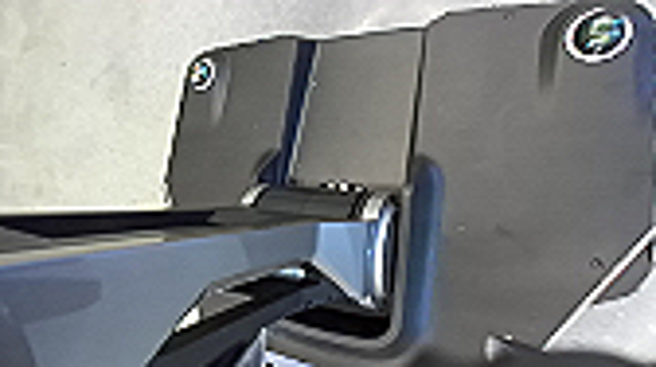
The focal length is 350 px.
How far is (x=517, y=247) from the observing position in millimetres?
356

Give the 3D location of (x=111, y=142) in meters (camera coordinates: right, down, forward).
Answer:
(-0.675, -0.130, 1.101)

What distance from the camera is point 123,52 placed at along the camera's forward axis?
3.577ft

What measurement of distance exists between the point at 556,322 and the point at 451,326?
0.095m

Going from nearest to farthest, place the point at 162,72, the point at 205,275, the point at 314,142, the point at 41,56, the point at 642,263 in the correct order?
the point at 205,275, the point at 642,263, the point at 314,142, the point at 162,72, the point at 41,56

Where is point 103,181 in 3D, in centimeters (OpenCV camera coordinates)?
(-70.6, -0.7, 111.1)

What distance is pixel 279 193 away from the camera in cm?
40.1

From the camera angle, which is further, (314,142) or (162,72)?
(162,72)

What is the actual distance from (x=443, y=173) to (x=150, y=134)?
0.915 metres

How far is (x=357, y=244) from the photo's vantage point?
32.2 centimetres

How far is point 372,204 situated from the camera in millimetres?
348

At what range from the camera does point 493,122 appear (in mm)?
388

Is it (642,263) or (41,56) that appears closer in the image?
(642,263)

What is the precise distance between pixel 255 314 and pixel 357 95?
36.9cm

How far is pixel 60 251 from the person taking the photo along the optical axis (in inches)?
5.15

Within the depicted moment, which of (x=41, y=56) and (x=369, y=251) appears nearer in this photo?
(x=369, y=251)

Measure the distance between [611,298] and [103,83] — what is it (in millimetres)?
1338

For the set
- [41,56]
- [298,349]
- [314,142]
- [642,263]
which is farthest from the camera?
[41,56]

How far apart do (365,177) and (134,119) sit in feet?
2.873

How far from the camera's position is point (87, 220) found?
21.8 centimetres

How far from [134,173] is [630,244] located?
3.693ft

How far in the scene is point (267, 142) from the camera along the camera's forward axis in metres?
0.519

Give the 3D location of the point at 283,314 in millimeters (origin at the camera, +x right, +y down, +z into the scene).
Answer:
(-33, 98, 264)
